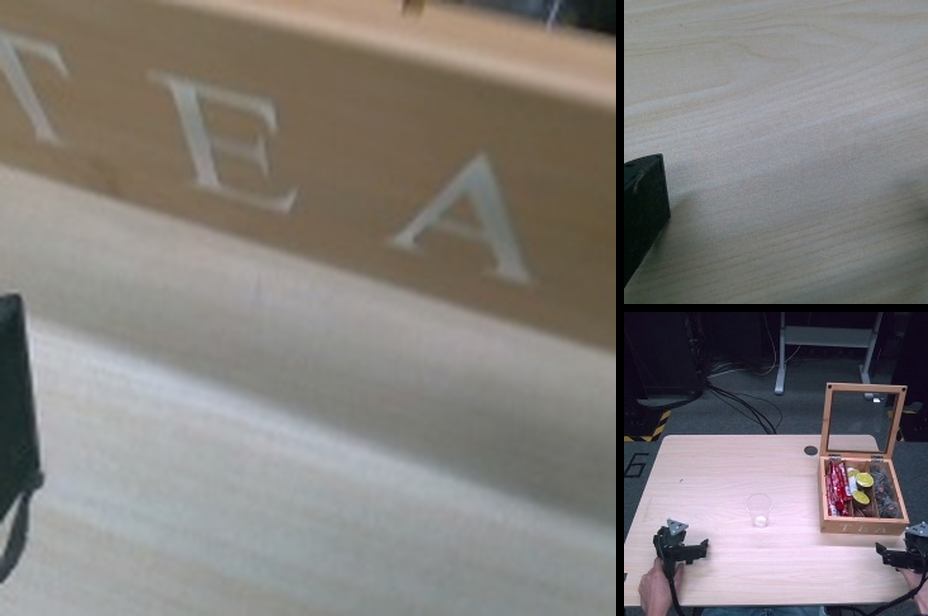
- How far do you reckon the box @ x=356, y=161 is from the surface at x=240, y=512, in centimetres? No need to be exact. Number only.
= 8
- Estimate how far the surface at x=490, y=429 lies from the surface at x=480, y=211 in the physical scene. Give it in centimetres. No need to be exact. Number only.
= 5
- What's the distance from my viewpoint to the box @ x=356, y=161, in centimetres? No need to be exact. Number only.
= 15
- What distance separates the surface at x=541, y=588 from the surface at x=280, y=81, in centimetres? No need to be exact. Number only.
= 11
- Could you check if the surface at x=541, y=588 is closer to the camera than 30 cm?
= yes
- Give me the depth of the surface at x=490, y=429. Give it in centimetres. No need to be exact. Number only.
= 17
